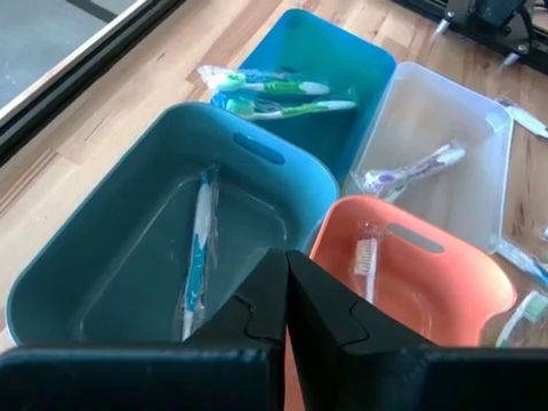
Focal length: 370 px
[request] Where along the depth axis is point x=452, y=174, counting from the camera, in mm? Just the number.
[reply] 412
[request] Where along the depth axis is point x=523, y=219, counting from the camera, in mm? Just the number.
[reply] 412
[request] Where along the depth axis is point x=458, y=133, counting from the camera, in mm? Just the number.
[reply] 421
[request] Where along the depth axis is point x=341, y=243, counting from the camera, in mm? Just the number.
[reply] 292
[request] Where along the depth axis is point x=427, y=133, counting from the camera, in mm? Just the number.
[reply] 438
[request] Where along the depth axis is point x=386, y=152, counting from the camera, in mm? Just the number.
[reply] 414
